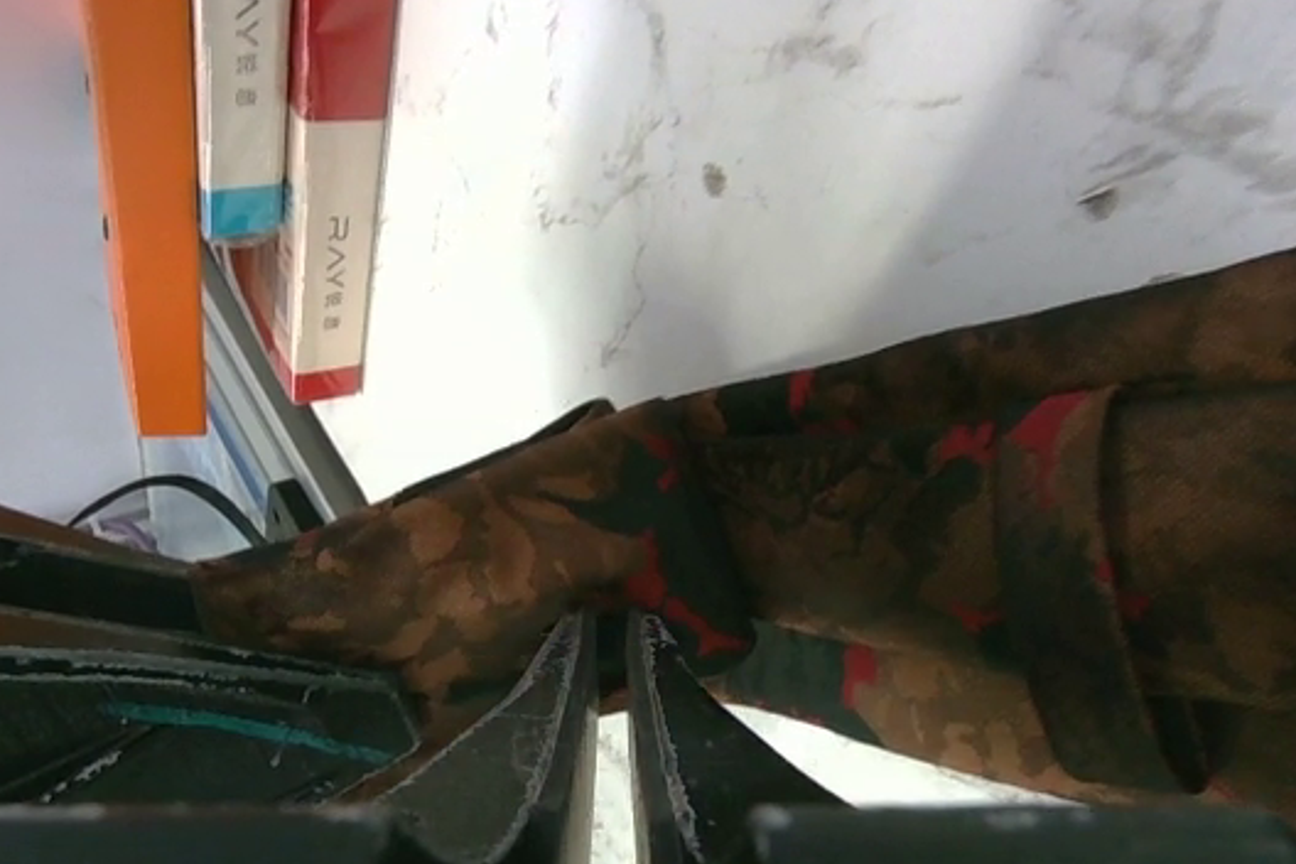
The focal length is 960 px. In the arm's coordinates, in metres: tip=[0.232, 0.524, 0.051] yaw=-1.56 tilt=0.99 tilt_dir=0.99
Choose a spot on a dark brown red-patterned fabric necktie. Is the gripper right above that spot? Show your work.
Dark brown red-patterned fabric necktie: pixel (1083, 548)
Where the gripper would land: (611, 634)
Offset right in the picture: about 0.061 m
Offset up in the picture: about 0.031 m
Picture right, in the arm's axes = (cos(yaw), sin(yaw)) = (cos(-1.56), sin(-1.56)) = (0.011, -1.000)
Picture up, in the arm's axes = (-sin(yaw), cos(yaw)) = (1.000, 0.011)
Move = offset right * picture right + offset up * picture up = 0.061 * (0.011, -1.000) + 0.031 * (1.000, 0.011) = (0.032, -0.061) m
Target = tip + move = (0.232, 0.524) + (0.032, -0.061) = (0.264, 0.463) m
Distance to move = sqrt(0.032^2 + (-0.061)^2) = 0.069 m
Lined up (within 0.02 m)? 0.069 >= 0.02, so no
